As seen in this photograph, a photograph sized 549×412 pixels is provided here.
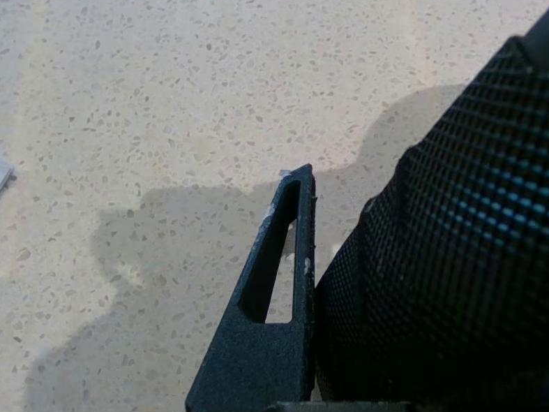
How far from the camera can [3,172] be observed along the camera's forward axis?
238mm

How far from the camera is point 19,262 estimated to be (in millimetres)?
223

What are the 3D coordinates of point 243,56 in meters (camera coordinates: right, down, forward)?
(-0.018, -0.087, 0.262)

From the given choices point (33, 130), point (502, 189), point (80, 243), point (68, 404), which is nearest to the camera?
point (502, 189)

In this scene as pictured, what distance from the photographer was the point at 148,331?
209 millimetres

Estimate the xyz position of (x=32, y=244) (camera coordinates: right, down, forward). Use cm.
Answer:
(-11.5, 1.8, 22.6)

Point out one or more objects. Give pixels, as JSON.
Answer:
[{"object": "textured handle", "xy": [504, 240]}]

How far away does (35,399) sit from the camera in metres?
0.20

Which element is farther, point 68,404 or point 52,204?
point 52,204

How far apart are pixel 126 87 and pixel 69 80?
3.2 centimetres

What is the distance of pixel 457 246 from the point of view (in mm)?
66

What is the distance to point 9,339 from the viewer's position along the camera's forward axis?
21.0cm

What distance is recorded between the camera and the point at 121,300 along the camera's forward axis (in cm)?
21.4

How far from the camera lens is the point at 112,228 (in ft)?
0.74

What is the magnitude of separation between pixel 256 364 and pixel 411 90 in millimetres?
208

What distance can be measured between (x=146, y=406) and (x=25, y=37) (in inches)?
8.51

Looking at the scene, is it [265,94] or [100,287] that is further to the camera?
[265,94]

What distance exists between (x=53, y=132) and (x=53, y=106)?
16 mm
